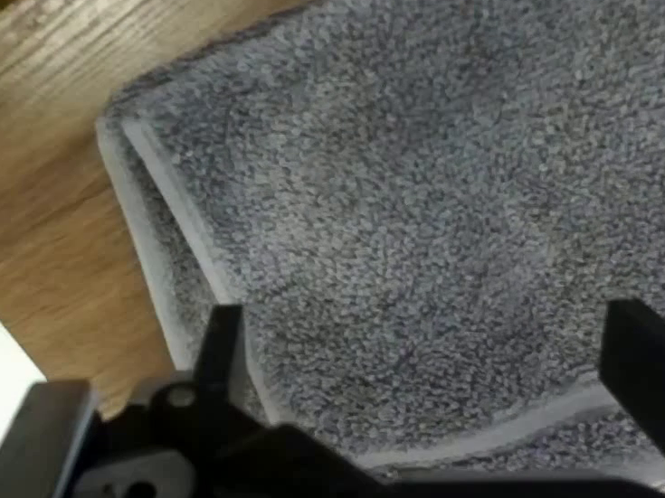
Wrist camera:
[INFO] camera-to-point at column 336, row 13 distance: 16.6cm.
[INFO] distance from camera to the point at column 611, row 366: 16.0cm.
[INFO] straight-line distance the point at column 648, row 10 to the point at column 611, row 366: 8.5cm.
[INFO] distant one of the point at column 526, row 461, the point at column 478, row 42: The point at column 526, row 461.
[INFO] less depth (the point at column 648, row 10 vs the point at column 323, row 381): The point at column 648, row 10.
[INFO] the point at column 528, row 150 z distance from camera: 17.2cm.
